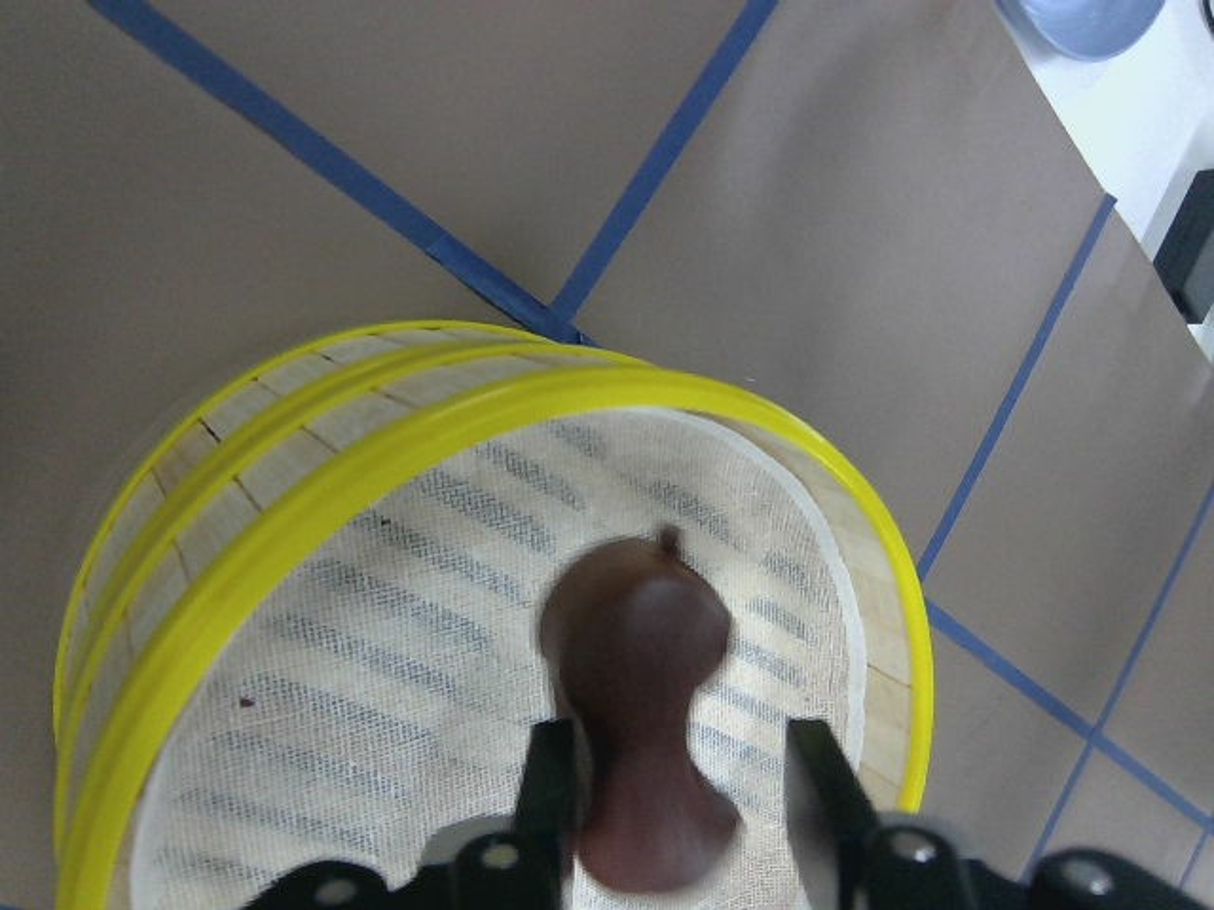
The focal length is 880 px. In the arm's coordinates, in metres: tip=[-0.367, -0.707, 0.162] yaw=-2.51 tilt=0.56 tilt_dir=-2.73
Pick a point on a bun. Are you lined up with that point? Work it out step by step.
Bun: pixel (634, 681)
Where the gripper would land: (677, 770)
Error right in the picture ≈ -0.008 m
Error up in the picture ≈ 0.018 m
Picture right, in the arm's axes = (cos(yaw), sin(yaw)) = (cos(-2.51), sin(-2.51)) = (-0.807, -0.590)
Picture up, in the arm's axes = (-sin(yaw), cos(yaw)) = (0.590, -0.807)
Move = error right × picture right + error up × picture up = -0.008 × (-0.807, -0.590) + 0.018 × (0.590, -0.807) = (0.017, -0.010) m
Goal = tip + move = (-0.367, -0.707) + (0.017, -0.010) = (-0.350, -0.717) m
Distance to move = √(0.017² + (-0.010)²) = 0.01972 m
Lined up (within 0.02 m)? 0.01972 < 0.02, so yes
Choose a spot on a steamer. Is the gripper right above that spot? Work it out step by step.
Steamer: pixel (475, 406)
Where the gripper would land: (677, 770)
Error right in the picture ≈ -0.019 m
Error up in the picture ≈ 0.064 m
Picture right, in the arm's axes = (cos(yaw), sin(yaw)) = (cos(-2.51), sin(-2.51)) = (-0.807, -0.590)
Picture up, in the arm's axes = (-sin(yaw), cos(yaw)) = (0.590, -0.807)
Move = error right × picture right + error up × picture up = -0.019 × (-0.807, -0.590) + 0.064 × (0.590, -0.807) = (0.053, -0.040) m
Goal = tip + move = (-0.367, -0.707) + (0.053, -0.040) = (-0.314, -0.747) m
Distance to move = √(0.053² + (-0.040)²) = 0.066 m
Lined up (within 0.02 m)? 0.066 ≥ 0.02, so no
